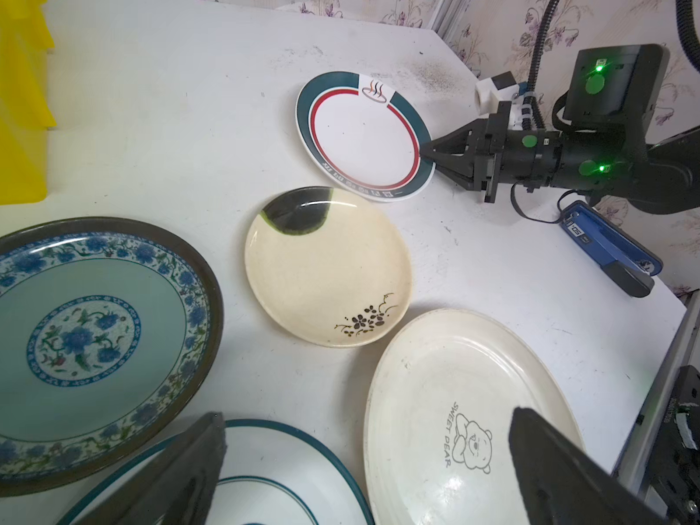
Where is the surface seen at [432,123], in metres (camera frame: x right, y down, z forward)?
(0.133, -0.207, 0.458)

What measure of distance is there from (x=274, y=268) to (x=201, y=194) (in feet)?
0.306

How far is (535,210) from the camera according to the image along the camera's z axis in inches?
17.03

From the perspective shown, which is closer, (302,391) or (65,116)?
(302,391)

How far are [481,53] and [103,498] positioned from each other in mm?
869

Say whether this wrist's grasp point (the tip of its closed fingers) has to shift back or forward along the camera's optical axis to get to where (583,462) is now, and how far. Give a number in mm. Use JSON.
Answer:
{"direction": "back", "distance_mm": 28}

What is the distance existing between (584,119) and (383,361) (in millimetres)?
285

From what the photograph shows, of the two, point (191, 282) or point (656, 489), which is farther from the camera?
point (656, 489)

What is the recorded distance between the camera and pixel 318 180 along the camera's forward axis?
325mm

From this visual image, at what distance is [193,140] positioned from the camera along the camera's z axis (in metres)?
0.300

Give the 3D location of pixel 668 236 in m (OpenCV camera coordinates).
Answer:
(0.583, -0.045, 0.496)

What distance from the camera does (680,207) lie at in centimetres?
23.6

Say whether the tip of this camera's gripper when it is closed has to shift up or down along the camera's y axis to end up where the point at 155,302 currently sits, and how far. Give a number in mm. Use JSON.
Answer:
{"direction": "up", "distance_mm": 23}

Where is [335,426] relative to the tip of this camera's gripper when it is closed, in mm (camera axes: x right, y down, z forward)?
(-16, 61, 122)

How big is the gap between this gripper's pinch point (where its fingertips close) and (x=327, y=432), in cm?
13.6

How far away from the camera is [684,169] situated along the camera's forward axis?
8.81 inches

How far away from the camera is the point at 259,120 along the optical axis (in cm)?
34.1

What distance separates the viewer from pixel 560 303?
1.156 ft

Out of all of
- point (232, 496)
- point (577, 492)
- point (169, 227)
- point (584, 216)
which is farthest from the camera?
point (584, 216)

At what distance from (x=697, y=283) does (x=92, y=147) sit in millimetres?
876

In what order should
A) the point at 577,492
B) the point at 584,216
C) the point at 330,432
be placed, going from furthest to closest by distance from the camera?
the point at 584,216
the point at 330,432
the point at 577,492

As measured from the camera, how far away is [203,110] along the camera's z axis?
32.3cm

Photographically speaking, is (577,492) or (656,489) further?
(656,489)

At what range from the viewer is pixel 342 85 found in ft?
1.294

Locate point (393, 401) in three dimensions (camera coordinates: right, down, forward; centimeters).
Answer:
(3.6, 10.4, 23.6)

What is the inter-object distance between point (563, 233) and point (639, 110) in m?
0.223

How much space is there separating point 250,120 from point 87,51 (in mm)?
162
